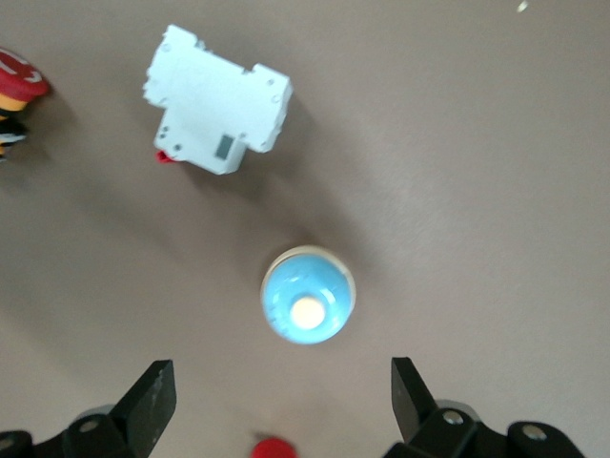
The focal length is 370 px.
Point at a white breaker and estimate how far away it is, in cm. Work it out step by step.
Position in the image: (225, 109)
Opposite edges: (187, 160), (231, 62)
Size in pixels = sqrt((231 - 187)^2 + (160 - 62)^2) = 107 px
Real size ≈ 6.1 cm
Distance from the camera = focal length * real size / size in pixels = 370 * 6.1 / 107 = 21.1 cm
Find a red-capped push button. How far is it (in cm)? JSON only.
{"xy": [24, 83], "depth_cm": 22.1}
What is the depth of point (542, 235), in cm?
25.0
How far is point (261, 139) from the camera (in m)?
0.212
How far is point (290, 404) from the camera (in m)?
0.281
